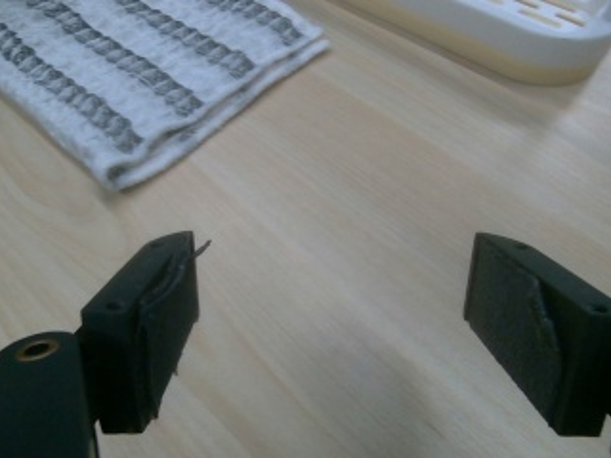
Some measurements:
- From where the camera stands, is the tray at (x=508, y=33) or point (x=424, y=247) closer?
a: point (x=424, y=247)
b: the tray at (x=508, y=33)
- a
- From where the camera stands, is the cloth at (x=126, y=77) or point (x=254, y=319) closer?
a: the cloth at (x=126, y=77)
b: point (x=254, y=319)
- b
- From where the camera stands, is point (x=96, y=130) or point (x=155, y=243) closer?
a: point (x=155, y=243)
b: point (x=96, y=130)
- a
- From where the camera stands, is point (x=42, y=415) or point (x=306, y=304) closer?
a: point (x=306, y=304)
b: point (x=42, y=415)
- b
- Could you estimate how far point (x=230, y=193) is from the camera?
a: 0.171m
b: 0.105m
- a
